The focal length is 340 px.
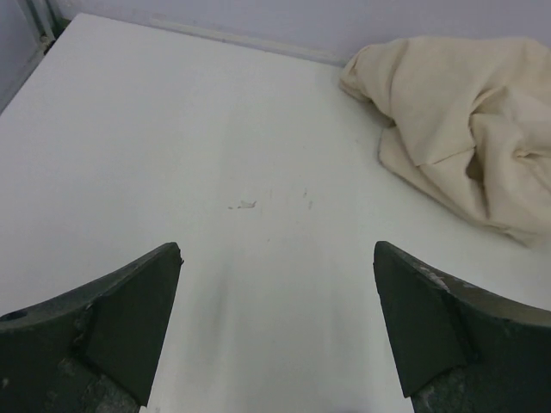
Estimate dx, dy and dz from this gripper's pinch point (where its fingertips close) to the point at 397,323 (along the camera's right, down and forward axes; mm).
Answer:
(44, 23, -29)

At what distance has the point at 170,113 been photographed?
1.276 feet

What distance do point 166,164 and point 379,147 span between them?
25.4 centimetres

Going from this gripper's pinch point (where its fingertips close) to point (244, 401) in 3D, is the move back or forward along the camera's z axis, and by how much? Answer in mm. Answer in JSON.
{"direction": "forward", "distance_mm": 100}

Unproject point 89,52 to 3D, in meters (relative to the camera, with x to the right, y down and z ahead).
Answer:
(-0.241, -0.192, 0.418)

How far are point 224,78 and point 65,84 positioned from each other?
185 millimetres

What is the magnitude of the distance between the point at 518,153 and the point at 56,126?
48.5cm

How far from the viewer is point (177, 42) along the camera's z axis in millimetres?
459

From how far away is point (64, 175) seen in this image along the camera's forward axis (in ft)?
1.056

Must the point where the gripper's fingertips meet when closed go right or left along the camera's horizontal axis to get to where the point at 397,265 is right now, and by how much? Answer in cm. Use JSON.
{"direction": "right", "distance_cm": 4.4}

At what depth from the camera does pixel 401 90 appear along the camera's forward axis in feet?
1.234

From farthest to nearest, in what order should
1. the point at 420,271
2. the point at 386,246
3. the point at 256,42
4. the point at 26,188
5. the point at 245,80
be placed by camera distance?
the point at 256,42 → the point at 245,80 → the point at 26,188 → the point at 386,246 → the point at 420,271

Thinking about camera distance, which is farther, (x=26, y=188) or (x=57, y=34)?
(x=57, y=34)

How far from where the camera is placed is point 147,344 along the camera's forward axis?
11.2cm

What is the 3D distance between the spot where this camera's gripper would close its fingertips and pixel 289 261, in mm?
171

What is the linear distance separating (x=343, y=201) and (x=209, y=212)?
0.143 m

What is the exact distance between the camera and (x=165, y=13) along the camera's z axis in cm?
45.1

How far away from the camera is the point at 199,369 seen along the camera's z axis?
0.838ft

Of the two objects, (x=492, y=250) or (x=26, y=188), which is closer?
(x=26, y=188)

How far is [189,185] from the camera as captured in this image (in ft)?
1.122

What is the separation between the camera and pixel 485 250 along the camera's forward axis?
365 mm

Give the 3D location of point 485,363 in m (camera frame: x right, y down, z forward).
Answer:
(0.043, 0.033, 0.070)

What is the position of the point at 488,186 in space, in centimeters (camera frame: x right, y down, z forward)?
(21.1, -2.0, 33.8)

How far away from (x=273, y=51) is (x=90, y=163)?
295mm

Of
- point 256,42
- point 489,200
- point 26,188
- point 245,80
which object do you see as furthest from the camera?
point 256,42

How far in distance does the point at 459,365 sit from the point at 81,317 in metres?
0.089
